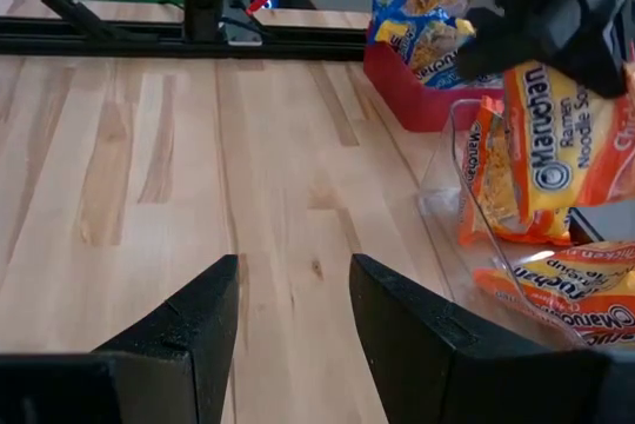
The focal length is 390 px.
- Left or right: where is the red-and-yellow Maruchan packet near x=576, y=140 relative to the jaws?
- right
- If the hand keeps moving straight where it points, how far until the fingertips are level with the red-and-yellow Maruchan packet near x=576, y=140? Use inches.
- about 7.0in
